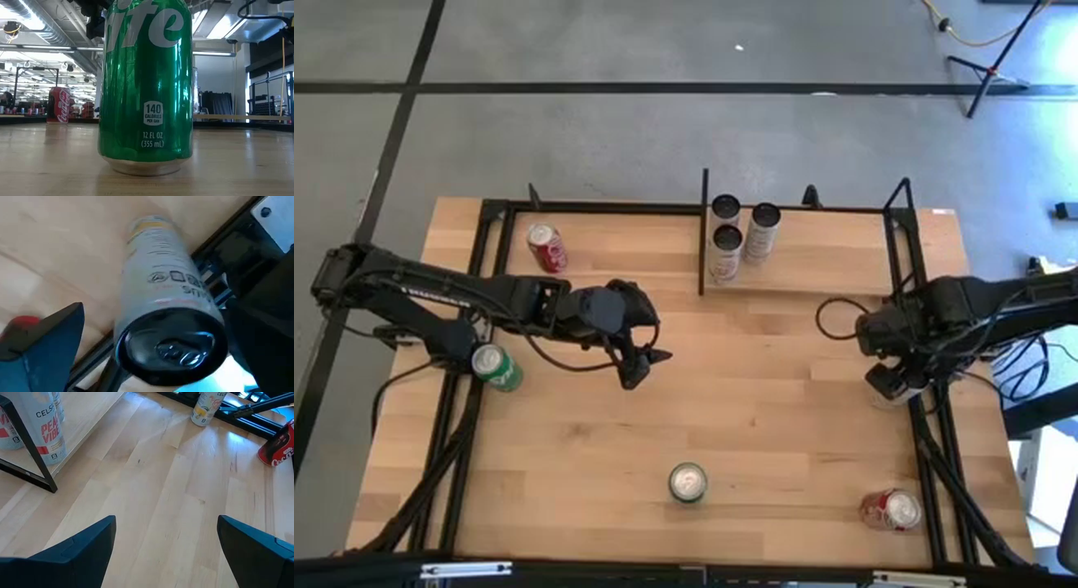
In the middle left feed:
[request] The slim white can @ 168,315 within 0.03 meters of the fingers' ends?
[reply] yes
